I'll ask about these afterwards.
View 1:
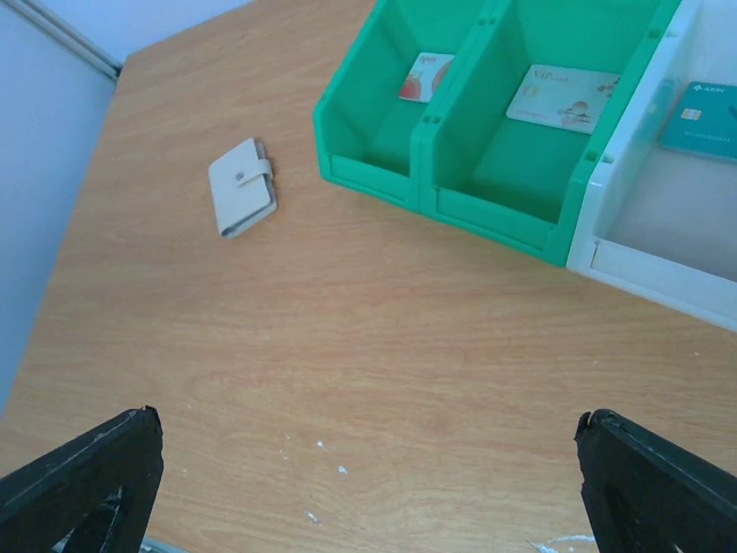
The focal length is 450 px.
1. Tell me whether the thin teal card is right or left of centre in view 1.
right
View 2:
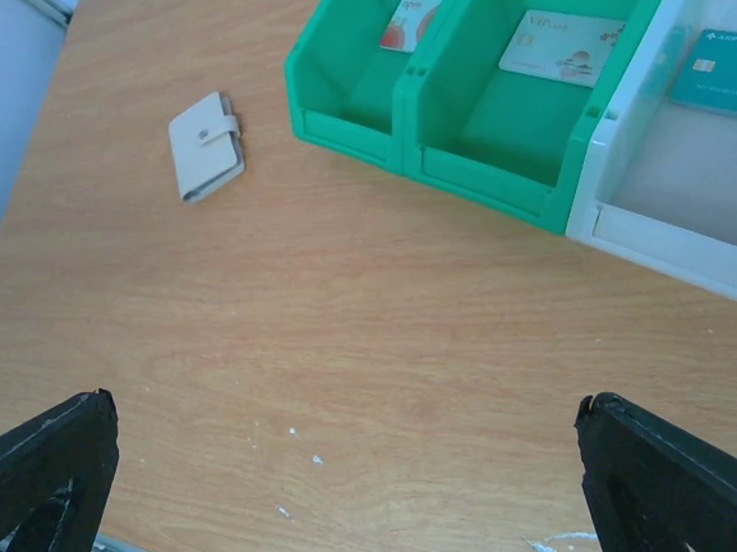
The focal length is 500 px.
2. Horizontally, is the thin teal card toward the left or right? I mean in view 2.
right
